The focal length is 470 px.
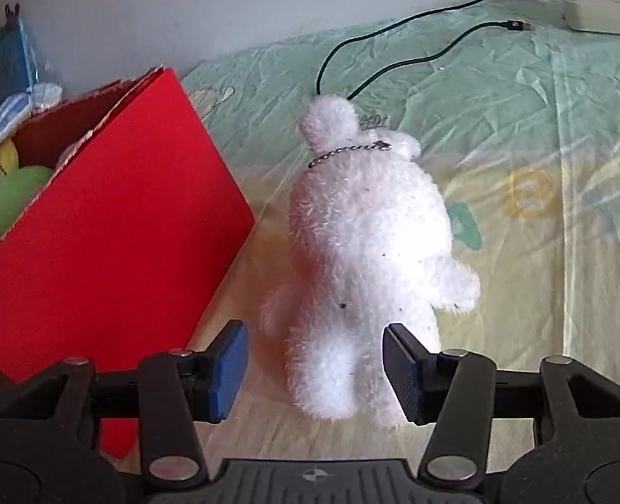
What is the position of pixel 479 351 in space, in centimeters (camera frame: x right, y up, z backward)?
(7.5, -4.5, -19.9)

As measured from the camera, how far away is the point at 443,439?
66 millimetres

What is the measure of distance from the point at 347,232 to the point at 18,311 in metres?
0.148

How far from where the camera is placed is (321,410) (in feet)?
0.635

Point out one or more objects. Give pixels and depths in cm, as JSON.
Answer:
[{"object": "red box", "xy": [104, 240], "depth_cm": 22.2}, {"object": "white fluffy plush toy", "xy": [366, 260], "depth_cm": 19.4}]

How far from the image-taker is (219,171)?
0.299 meters

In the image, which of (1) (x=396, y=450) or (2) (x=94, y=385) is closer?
(2) (x=94, y=385)

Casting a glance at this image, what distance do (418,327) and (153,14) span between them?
713mm

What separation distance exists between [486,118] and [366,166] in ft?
0.526

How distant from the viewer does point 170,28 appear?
69.1 cm

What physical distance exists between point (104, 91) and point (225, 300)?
16.2 cm

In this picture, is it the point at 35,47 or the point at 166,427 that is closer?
the point at 166,427

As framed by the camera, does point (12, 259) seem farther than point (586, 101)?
No

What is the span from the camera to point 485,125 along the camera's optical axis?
309 mm

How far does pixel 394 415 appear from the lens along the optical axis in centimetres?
17.7

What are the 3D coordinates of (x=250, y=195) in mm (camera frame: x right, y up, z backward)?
(-46, 43, -362)

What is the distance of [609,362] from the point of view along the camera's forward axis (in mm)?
166

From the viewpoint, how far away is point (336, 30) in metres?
0.572
